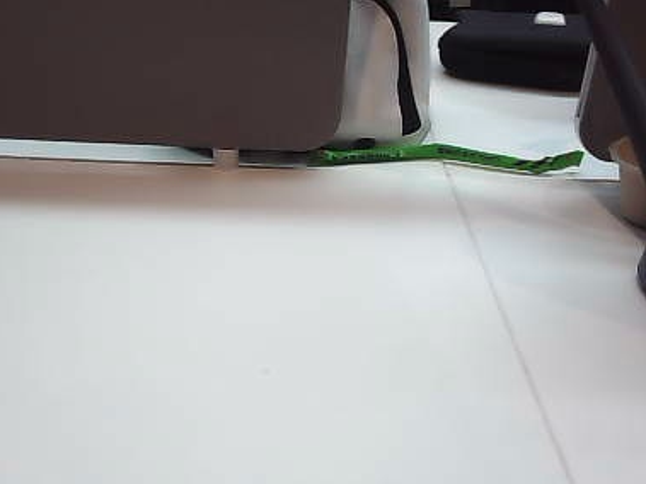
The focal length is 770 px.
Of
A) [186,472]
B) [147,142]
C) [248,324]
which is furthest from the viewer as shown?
[147,142]

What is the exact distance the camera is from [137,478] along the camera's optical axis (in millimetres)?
338

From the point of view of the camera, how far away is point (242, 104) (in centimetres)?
65.2

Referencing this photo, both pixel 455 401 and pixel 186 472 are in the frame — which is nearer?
pixel 186 472

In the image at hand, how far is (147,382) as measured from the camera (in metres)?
0.401

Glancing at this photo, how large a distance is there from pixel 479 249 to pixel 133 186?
28.3cm

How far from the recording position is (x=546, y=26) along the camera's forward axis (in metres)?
1.075

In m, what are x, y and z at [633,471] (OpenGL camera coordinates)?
(0.140, -0.105, -0.366)

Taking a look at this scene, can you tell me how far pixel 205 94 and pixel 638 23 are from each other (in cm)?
34.0

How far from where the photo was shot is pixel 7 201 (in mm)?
597

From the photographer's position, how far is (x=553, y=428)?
390 millimetres

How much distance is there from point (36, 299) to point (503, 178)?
1.342 ft

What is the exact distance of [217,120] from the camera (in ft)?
2.160

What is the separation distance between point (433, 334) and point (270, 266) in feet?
0.412

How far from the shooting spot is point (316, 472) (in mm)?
349

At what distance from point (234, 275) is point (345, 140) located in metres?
0.255

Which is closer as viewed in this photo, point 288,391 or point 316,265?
point 288,391

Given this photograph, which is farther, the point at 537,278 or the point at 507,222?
the point at 507,222

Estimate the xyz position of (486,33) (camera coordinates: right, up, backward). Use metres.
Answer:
(0.204, 0.263, -1.015)

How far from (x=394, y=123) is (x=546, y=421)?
1.290 feet

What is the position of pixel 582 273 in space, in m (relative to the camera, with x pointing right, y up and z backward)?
(0.172, -0.021, -0.538)

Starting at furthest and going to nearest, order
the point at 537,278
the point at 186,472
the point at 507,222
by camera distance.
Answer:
1. the point at 507,222
2. the point at 537,278
3. the point at 186,472

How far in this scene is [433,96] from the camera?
36.85 inches
